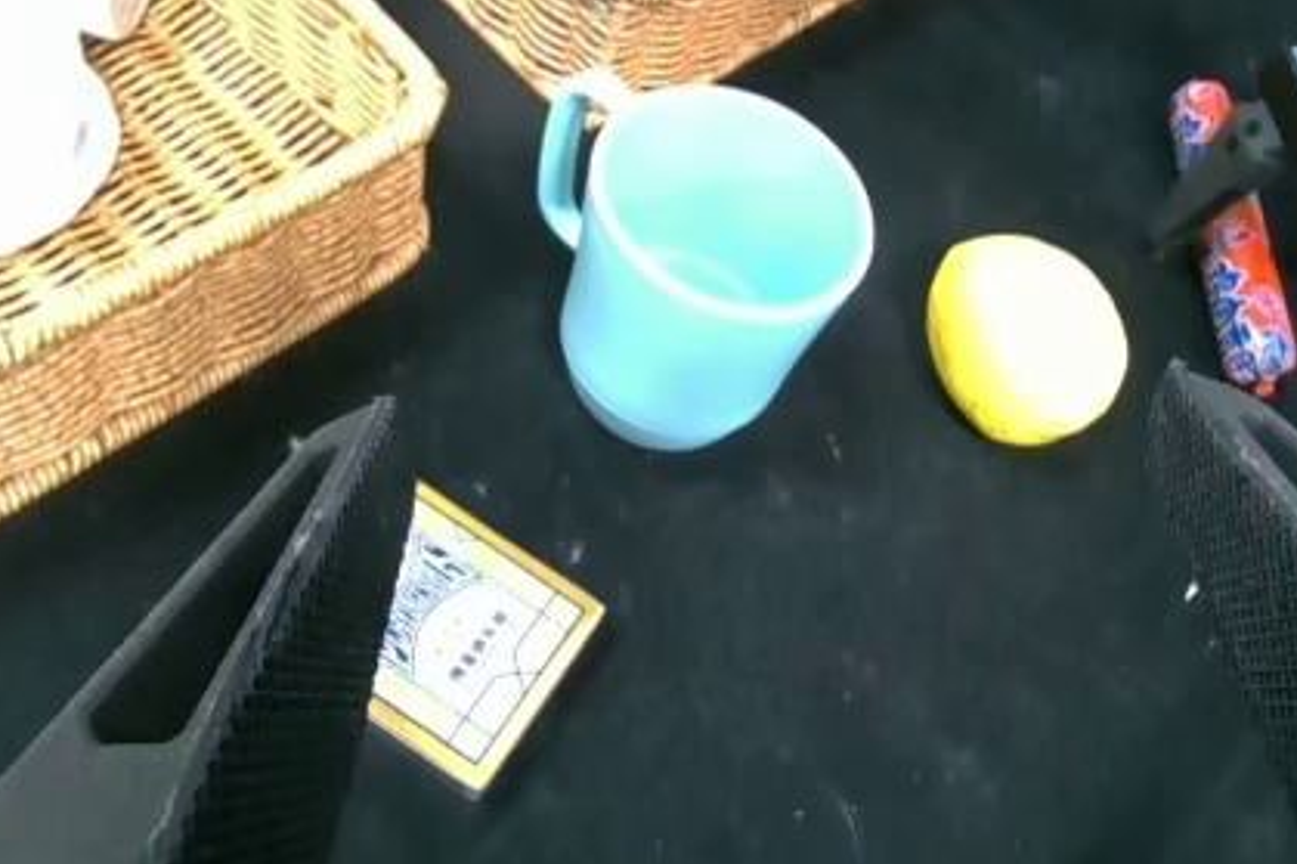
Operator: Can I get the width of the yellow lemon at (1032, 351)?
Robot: 0.067 m.
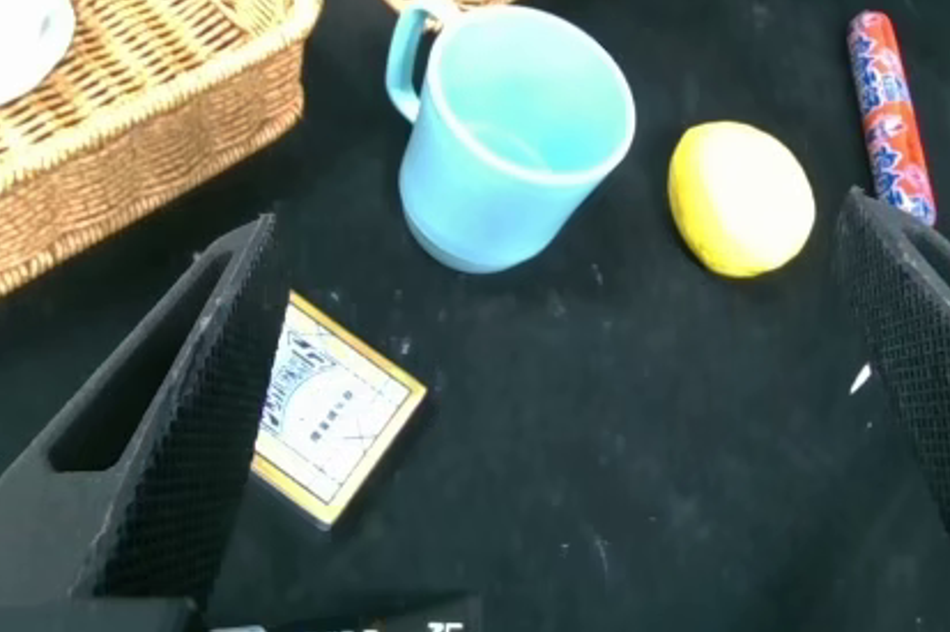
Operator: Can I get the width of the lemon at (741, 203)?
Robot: 0.063 m.
